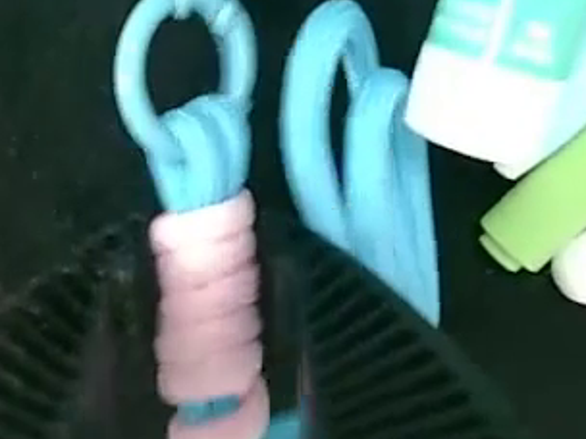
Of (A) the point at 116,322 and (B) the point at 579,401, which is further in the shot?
(B) the point at 579,401

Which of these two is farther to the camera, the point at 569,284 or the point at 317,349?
the point at 569,284

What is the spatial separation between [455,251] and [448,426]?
6.0 cm

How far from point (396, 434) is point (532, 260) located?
0.054 m

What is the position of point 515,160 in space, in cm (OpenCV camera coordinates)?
(3.1, -0.8, 12.6)

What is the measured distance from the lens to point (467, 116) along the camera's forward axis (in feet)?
0.399

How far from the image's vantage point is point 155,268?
125 mm

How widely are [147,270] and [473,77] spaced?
0.052 meters

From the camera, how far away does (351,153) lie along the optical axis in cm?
12.7

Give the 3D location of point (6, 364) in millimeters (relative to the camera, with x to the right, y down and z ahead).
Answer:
(-32, 16, 99)

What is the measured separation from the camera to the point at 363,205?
12.7cm

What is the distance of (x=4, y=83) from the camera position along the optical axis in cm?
13.2

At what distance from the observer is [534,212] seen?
0.445 feet

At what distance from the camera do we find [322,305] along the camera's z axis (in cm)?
11.2

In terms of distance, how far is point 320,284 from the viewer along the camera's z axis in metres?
0.115

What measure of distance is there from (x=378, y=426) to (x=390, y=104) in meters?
0.049

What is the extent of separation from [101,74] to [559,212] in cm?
7.3

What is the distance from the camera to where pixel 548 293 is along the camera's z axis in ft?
0.512

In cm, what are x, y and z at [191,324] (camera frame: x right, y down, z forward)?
(-1.4, 1.5, 12.5)

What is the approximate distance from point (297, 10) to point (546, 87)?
3.8 cm
